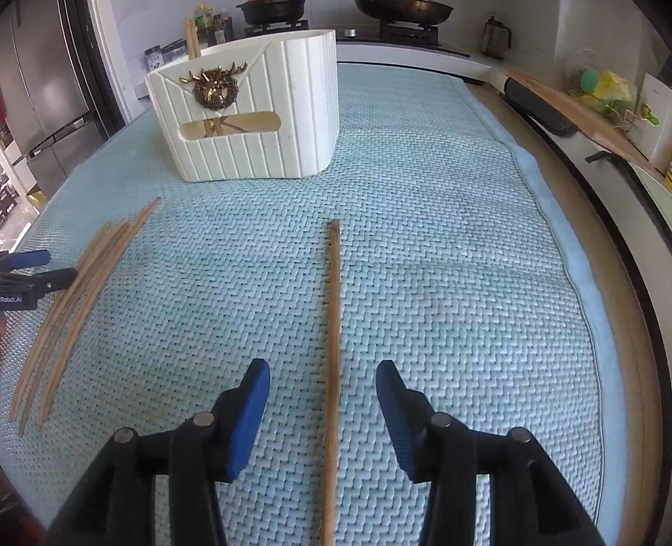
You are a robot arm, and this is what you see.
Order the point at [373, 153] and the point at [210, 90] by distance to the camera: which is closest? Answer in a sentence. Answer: The point at [210, 90] sits closer.
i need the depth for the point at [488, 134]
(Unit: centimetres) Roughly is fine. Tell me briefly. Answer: Maybe 32 cm.
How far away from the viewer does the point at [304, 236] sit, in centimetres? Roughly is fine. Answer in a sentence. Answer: The depth is 20 cm.
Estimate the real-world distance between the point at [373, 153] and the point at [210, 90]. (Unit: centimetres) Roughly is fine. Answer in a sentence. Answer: That's roughly 17 cm.
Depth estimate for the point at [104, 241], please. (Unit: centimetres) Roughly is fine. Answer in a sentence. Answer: I'd estimate 21 cm.
